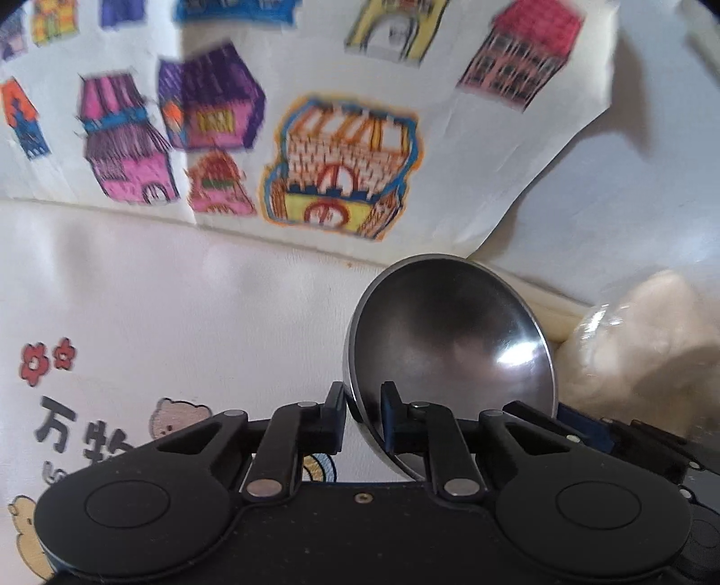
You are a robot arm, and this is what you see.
[request] closer to camera: the spot at column 227, row 95 or the spot at column 108, row 349?
[reply] the spot at column 227, row 95
[request] closer to camera: the spot at column 401, row 429 or the spot at column 530, row 138?
[reply] the spot at column 401, row 429
[request] closer to camera: the spot at column 522, row 52 or the spot at column 395, row 542?
[reply] the spot at column 395, row 542
